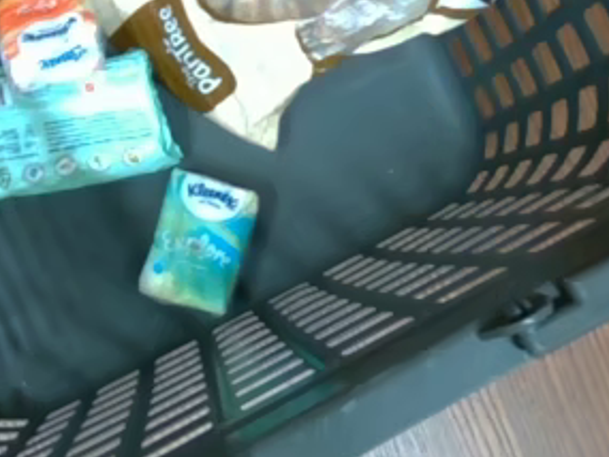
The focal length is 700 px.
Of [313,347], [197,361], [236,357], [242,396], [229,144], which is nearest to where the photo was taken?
[242,396]

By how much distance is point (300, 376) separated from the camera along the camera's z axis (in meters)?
0.224

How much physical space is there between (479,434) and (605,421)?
9.1cm

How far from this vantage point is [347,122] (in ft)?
1.444

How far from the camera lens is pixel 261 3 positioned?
37.2cm

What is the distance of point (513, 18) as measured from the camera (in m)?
0.370

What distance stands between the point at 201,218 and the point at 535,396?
259 millimetres

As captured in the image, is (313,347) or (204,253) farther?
(204,253)

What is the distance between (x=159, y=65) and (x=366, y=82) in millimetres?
129

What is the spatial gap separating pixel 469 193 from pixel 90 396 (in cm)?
25.4

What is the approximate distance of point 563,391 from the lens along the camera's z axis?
475mm

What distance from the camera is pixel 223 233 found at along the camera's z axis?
0.394 metres

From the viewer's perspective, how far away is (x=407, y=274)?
307mm

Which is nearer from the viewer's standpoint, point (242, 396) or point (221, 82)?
point (242, 396)

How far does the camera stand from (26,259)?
407 millimetres

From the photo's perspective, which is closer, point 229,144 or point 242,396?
point 242,396

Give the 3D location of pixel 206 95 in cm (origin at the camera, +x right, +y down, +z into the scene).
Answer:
(-5.6, -7.6, 40.0)

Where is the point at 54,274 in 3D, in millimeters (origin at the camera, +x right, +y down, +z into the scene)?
(-148, 27, 409)

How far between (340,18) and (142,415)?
22.0 centimetres

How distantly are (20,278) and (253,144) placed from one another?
0.161 m

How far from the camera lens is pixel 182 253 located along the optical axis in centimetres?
39.1

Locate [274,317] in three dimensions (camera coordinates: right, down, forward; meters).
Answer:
(-0.016, 0.045, 0.354)

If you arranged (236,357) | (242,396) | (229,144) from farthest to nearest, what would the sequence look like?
(229,144) → (236,357) → (242,396)
